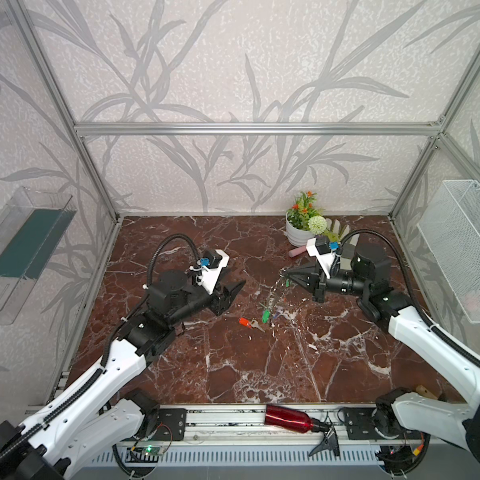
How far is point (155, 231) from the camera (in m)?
1.192
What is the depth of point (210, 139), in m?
1.026
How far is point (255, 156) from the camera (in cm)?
108.3
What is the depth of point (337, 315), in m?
0.951
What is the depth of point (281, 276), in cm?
73.1
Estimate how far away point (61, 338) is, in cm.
92.4
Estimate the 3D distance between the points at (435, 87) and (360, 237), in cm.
53.8
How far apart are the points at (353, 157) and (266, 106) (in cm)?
38.7
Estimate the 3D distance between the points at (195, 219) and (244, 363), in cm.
61.9
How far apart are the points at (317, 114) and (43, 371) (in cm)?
113.7
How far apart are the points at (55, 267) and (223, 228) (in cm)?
59.1
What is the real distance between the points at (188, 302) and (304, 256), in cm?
61.0
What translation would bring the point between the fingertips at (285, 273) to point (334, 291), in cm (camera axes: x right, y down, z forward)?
10.5, 3.5, -5.1
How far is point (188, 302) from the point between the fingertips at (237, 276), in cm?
15.3
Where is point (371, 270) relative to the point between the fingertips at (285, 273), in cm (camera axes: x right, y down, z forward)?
15.6, -2.0, -12.8
